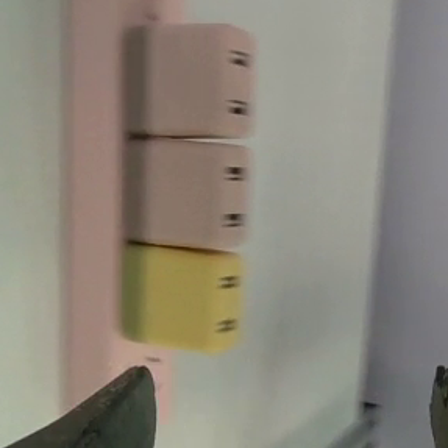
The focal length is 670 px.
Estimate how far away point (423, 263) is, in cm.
74.9
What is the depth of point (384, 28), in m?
0.645
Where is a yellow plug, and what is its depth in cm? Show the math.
Position in the image: (178, 283)
Opposite edges: (123, 292), (241, 304)
Size in the image = √((241 − 123)² + (304 − 292)²) = 119 px
Actual size ≈ 4.8 cm
Distance = focal length × actual size ÷ size in the image = 670 × 4.8 ÷ 119 = 27.0 cm
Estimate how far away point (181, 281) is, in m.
0.264
